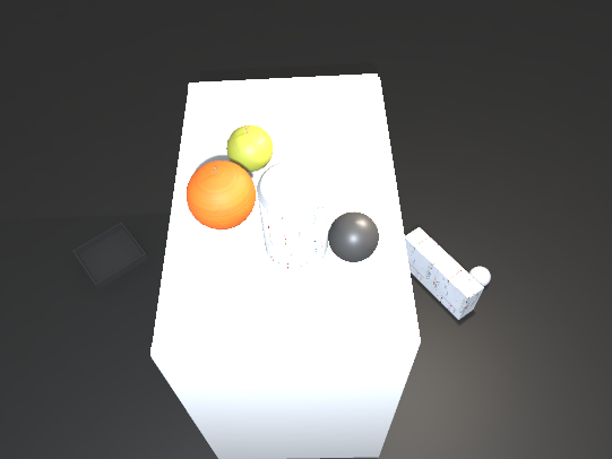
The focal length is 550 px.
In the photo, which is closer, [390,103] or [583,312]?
[583,312]

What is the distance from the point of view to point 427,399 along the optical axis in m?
1.006

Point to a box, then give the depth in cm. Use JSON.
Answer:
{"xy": [441, 274], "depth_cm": 106.1}

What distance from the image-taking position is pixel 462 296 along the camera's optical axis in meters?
1.041

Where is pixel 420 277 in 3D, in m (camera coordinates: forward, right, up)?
(1.141, 0.236, -0.100)

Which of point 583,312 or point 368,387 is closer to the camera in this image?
point 368,387

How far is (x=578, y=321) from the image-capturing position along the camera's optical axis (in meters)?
1.092

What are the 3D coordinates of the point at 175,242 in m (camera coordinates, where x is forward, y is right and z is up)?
(0.651, -0.157, -0.016)

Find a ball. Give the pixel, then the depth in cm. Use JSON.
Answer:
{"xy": [353, 236], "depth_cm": 58.7}

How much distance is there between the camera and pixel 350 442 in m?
0.866

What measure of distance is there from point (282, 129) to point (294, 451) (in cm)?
53.4

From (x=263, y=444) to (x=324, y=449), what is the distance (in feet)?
0.345

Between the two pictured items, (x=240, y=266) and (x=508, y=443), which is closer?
(x=240, y=266)

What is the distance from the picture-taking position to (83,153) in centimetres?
139.6

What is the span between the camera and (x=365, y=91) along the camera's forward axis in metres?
0.799

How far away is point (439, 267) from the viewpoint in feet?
3.496

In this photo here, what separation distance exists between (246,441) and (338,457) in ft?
0.620

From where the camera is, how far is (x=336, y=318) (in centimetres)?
58.8

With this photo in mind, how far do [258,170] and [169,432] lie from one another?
0.559 m
